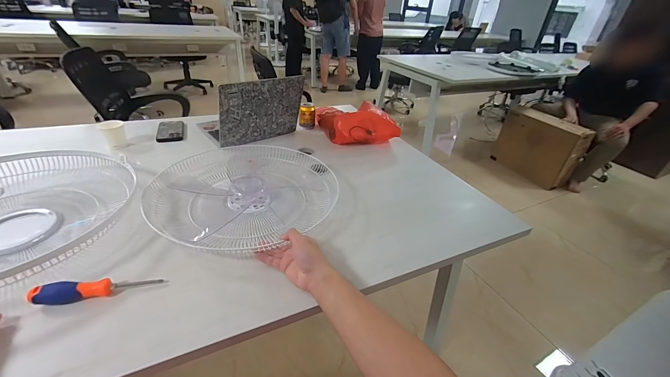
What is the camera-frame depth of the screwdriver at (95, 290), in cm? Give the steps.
Edge pixels: (25, 297), (165, 281)
Real size across the line of sight ≈ 23.2 cm
Size in pixels = sqrt((165 - 25)^2 + (297 - 281)^2) = 141 px
Focal length ≈ 290 px
Depth = focal length * real size / size in pixels = 290 * 23.2 / 141 = 47.7 cm
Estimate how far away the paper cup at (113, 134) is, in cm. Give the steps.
Edge pixels: (97, 127), (124, 127)
Real size across the line of sight ≈ 8.7 cm
Size in pixels = 124 - 97 = 27 px
Depth = focal length * real size / size in pixels = 290 * 8.7 / 27 = 93.4 cm
